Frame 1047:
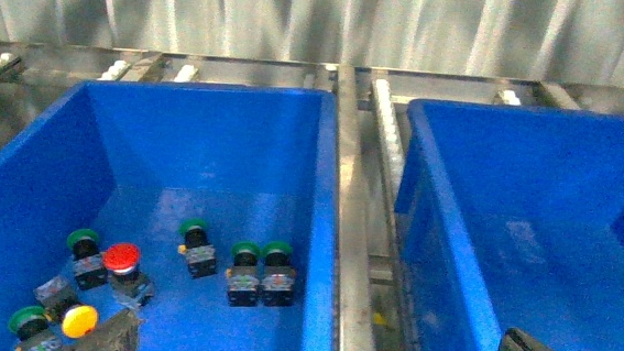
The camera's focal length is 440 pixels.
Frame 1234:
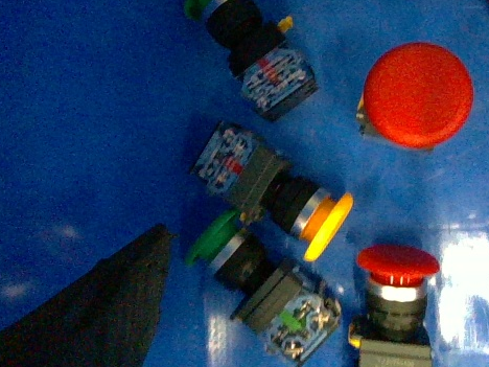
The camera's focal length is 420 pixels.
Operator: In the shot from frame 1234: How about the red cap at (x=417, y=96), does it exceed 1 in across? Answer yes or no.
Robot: Yes.
